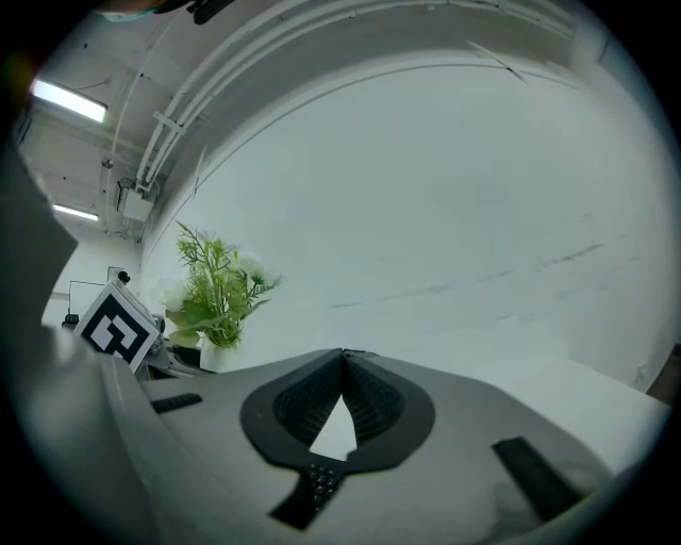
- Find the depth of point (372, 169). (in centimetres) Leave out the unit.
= 58.1
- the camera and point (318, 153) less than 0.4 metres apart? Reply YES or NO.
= NO
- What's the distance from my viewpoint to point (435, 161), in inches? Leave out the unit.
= 19.5
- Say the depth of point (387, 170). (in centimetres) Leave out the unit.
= 55.9
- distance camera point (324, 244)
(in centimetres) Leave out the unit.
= 61.3
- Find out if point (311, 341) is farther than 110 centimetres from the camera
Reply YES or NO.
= NO
